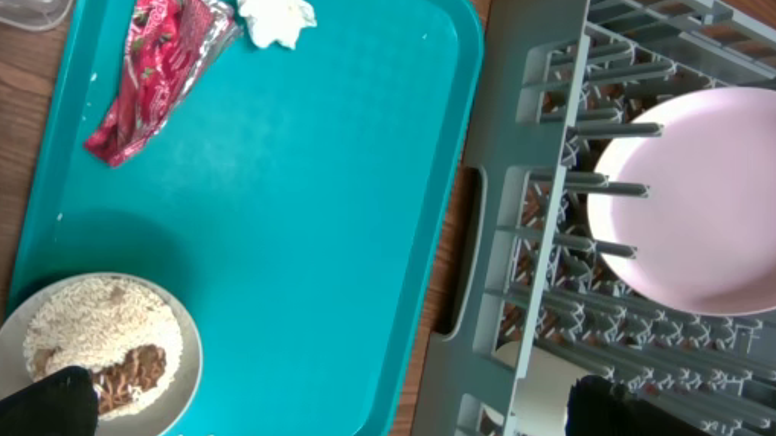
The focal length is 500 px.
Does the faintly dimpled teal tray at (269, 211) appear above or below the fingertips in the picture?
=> Above.
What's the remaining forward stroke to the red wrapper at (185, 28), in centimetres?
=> 27.2 cm.
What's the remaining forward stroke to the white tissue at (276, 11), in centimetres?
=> 29.7 cm.
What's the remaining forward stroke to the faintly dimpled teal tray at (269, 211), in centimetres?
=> 27.3 cm.
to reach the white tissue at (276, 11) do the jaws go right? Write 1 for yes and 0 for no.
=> 0
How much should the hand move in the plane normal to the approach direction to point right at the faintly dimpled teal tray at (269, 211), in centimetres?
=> Left: 5.0 cm and down: 8.9 cm.
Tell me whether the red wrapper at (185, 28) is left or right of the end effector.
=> Left.
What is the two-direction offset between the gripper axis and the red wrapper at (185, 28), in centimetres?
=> Left: 9.7 cm and up: 4.3 cm.
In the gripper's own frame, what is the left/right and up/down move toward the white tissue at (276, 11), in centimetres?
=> Left: 4.0 cm and up: 5.1 cm.
